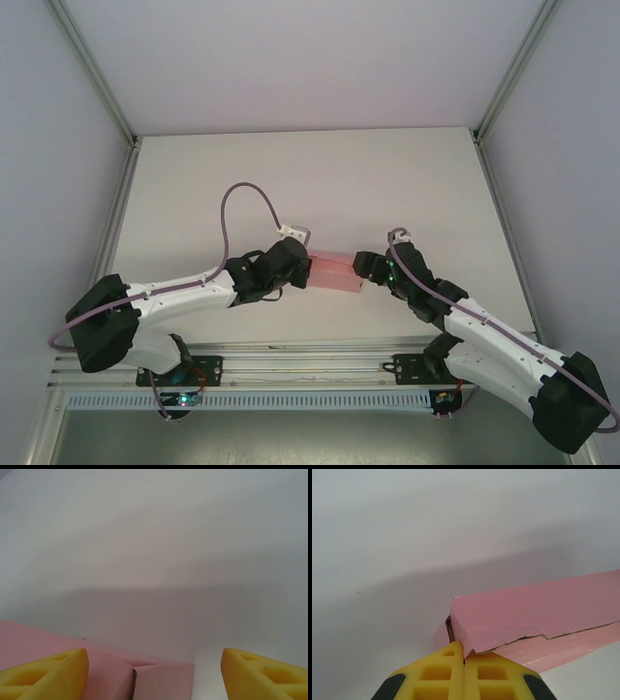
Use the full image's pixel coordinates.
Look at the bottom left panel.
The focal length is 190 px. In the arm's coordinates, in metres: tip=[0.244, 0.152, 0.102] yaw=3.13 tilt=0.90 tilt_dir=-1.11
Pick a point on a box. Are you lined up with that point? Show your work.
Box: at (110, 666)
Spot straight below the gripper: (207, 651)
Offset right in the picture ≈ -0.024 m
Offset up in the picture ≈ -0.005 m
Picture right, in the arm's axes = (cos(yaw), sin(yaw)) = (cos(3.13), sin(3.13)) = (-1.000, 0.012)
Picture up, in the arm's axes = (-sin(yaw), cos(yaw)) = (-0.012, -1.000)
Move = offset right · picture right + offset up · picture up = -0.024 · (-1.000, 0.012) + (-0.005) · (-0.012, -1.000) = (0.024, 0.005) m
Target = tip + move = (0.244, 0.152) + (0.024, 0.005) = (0.268, 0.157) m
Distance to move = √(0.024² + 0.005²) = 0.025 m
Lined up (within 0.02 m)? 0.025 ≥ 0.02, so no
